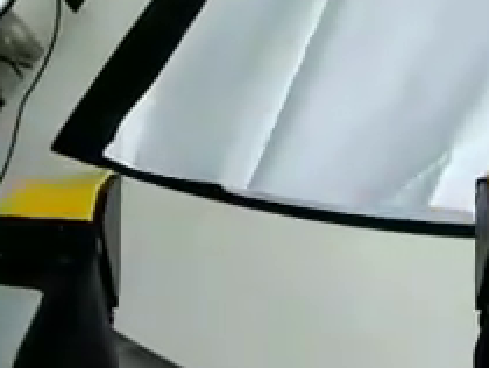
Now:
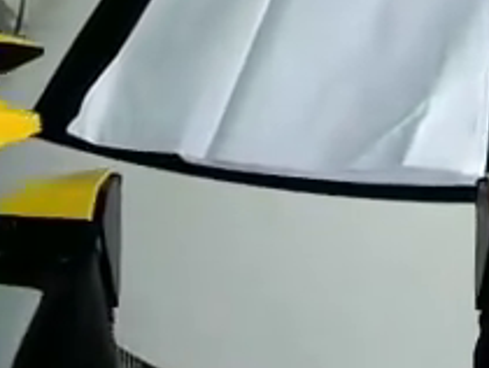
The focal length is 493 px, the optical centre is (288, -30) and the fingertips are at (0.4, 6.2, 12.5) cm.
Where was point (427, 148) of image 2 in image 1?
[449, 192]
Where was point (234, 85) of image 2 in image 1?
[273, 126]
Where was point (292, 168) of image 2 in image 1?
[328, 204]
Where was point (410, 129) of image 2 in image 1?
[435, 175]
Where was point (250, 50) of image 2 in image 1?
[287, 94]
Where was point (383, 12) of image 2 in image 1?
[412, 69]
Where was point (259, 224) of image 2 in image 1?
[294, 250]
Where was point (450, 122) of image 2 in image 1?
[470, 170]
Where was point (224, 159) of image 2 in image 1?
[265, 192]
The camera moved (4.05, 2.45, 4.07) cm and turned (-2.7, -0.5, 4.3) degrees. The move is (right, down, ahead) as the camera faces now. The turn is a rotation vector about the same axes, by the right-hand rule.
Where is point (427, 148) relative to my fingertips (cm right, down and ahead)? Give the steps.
Same point in image 1: (449, 192)
Lens distortion: too large to triangulate
Depth ≈ 25.1 cm
Right of the camera ≈ 7.6 cm
Down from the camera ≈ 9.8 cm
From the fingertips = (right, down, depth) − fingertips = (7.6, 9.8, 25.1) − (0.4, 6.2, 12.5) = (7.2, 3.6, 12.6) cm
Between the fingers? no
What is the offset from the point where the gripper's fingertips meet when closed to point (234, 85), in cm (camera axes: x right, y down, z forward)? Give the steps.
Same point in image 1: (273, 126)
Lens distortion: small
Without the rotation = (273, 126) rotated by (2.7, 0.5, -4.3) degrees = (288, 101)
Shift in x = 288 − 234 = 54 px
Pixels from centre = 288 − 288 = 0 px
Depth = (focal length × move right − pixels from centre × move ahead) ÷ shift = (493 × 4.05 − 0 × 4.07) ÷ 54 = (1996.65 − 0) ÷ 54 = 1996.65 ÷ 54 = 37.0 cm
Right of the camera ≈ -4.2 cm
Down from the camera ≈ 8.8 cm
From the fingertips = (right, down, depth) − fingertips = (-4.2, 8.8, 37.0) − (0.4, 6.2, 12.5) = (-4.6, 2.6, 24.5) cm
Between the fingers? no
